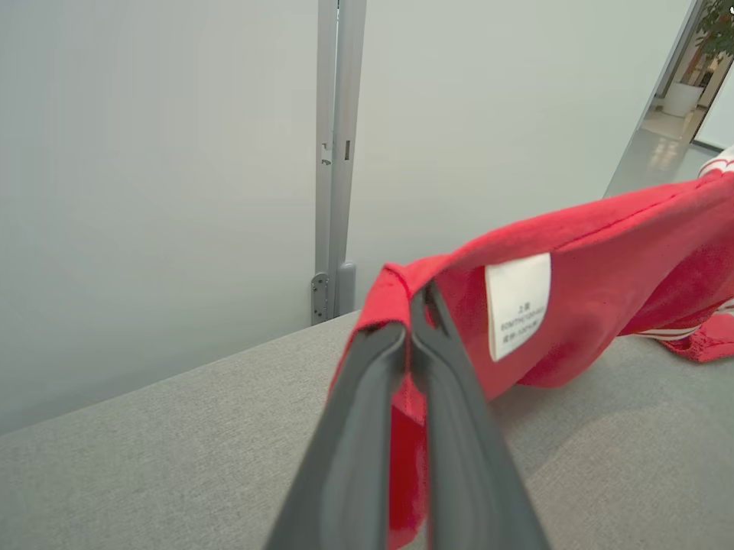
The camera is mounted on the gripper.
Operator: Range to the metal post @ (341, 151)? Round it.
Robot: The camera is 65 cm from the metal post @ (341, 151).
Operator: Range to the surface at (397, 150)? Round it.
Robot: The camera is 71 cm from the surface at (397, 150).
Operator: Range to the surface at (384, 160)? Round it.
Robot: The camera is 71 cm from the surface at (384, 160).
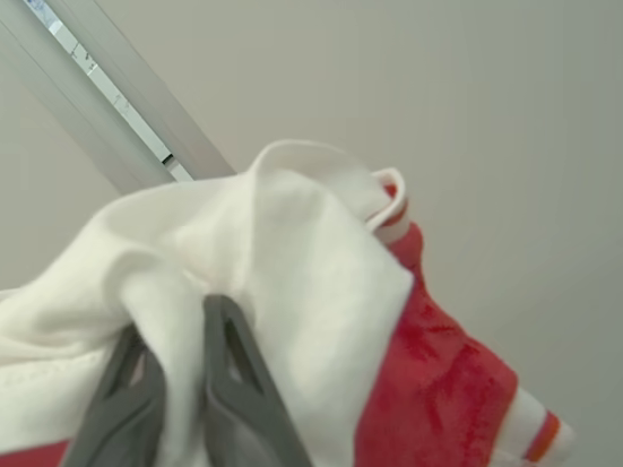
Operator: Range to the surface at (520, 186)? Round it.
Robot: The camera is 42 cm from the surface at (520, 186).
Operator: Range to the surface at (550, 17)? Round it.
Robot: The camera is 39 cm from the surface at (550, 17).
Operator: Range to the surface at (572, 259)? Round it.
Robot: The camera is 43 cm from the surface at (572, 259).
